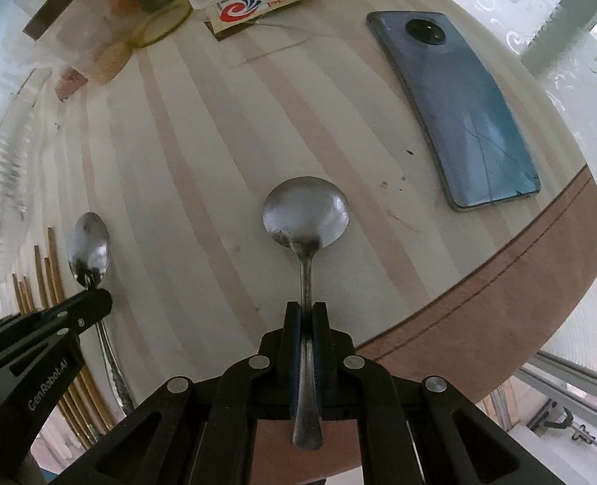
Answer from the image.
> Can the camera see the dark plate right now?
No
> Is there a blue phone in view?
Yes
> Is a round-bowled steel spoon visible?
Yes
